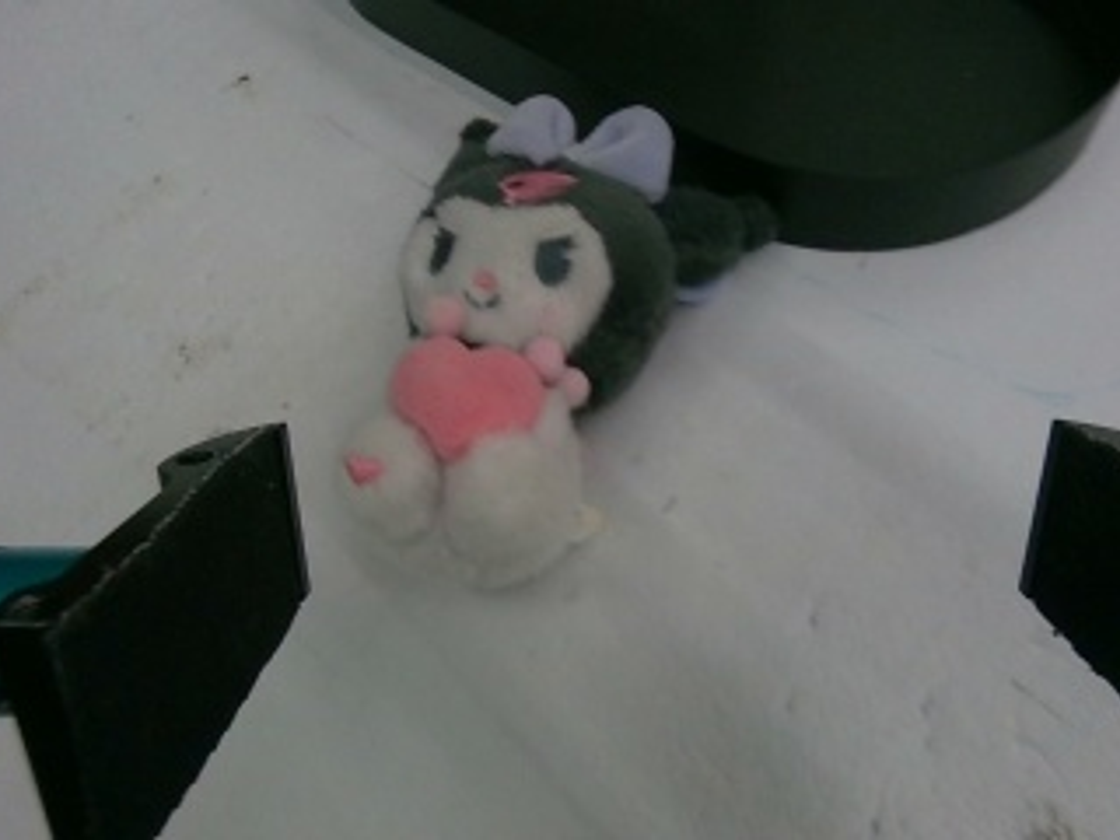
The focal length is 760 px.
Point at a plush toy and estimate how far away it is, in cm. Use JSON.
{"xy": [505, 376], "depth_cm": 15.1}
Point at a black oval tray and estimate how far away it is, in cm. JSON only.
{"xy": [869, 106], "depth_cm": 23.3}
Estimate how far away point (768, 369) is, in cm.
20.2
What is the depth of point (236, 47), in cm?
28.6
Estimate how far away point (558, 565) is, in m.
0.187
